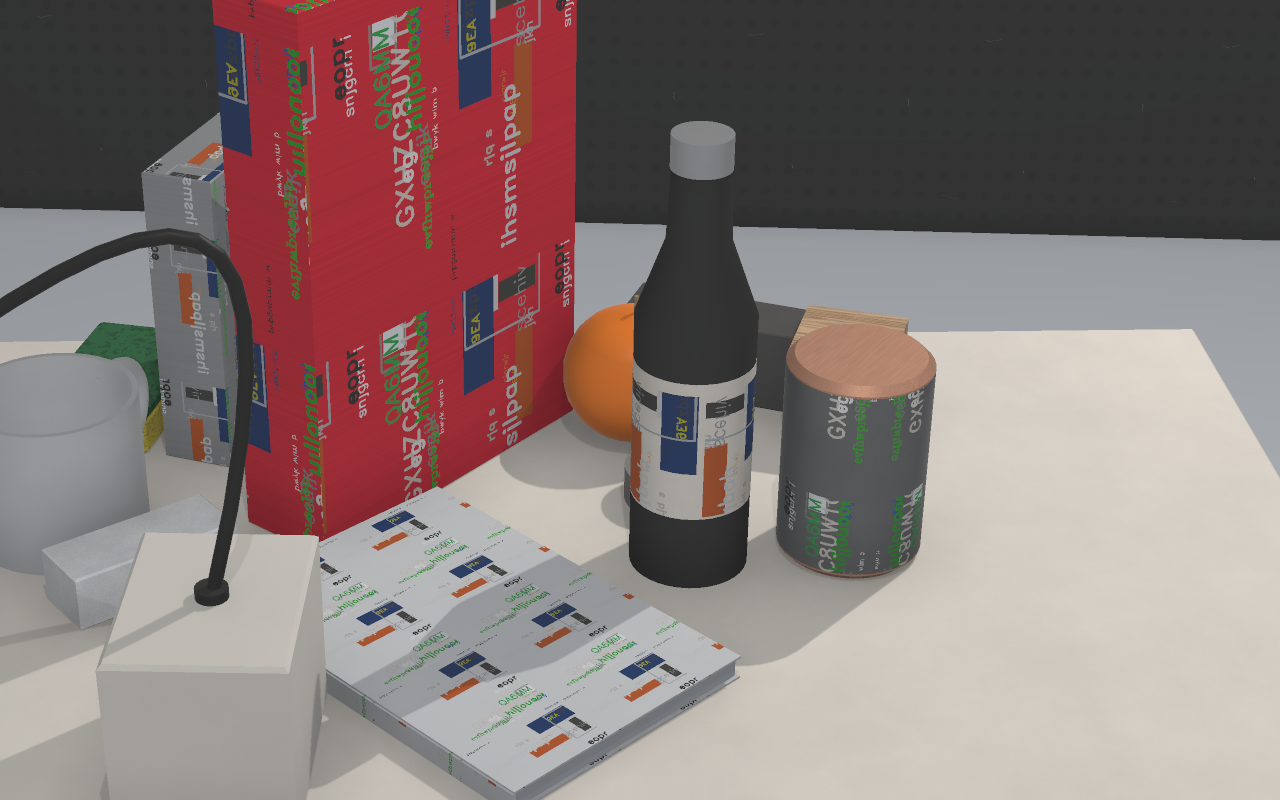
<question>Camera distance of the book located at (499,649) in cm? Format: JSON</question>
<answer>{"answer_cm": 110.1}</answer>
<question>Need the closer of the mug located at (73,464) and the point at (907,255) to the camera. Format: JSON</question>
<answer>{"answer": "mug located at (73,464)"}</answer>
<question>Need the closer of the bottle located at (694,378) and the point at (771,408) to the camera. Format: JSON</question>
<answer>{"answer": "bottle located at (694,378)"}</answer>
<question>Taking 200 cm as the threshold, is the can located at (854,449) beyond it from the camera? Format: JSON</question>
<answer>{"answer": false}</answer>
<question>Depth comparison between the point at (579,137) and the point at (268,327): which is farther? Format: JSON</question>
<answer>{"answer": "point at (579,137)"}</answer>
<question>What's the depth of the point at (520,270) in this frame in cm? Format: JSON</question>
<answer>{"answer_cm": 124.6}</answer>
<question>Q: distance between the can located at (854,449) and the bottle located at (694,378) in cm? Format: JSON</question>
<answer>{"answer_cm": 9.0}</answer>
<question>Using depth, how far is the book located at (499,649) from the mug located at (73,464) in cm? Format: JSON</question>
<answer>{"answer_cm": 23.0}</answer>
